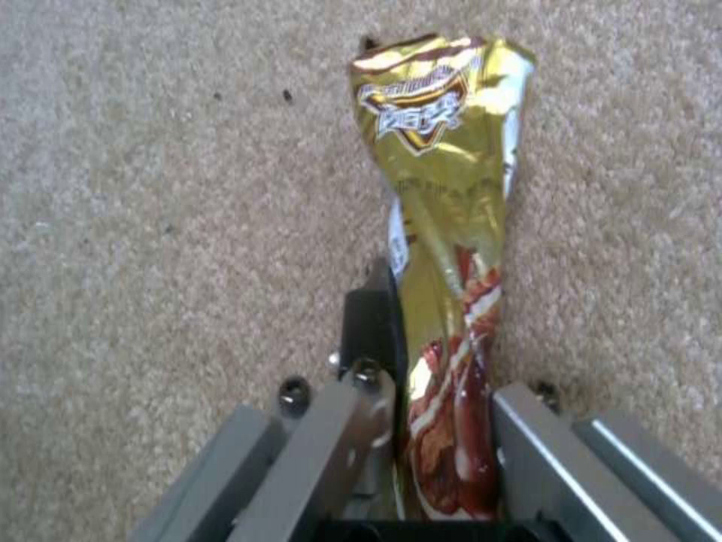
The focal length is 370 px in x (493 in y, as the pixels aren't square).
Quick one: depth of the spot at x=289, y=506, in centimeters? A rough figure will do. approximately 6 cm
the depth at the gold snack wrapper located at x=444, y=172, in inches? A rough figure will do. approximately 4 in
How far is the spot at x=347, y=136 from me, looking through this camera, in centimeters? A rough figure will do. approximately 15 cm
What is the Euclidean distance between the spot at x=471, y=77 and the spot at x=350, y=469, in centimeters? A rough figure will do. approximately 9 cm
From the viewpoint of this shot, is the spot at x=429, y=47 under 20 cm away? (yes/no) yes
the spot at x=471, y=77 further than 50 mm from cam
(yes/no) yes
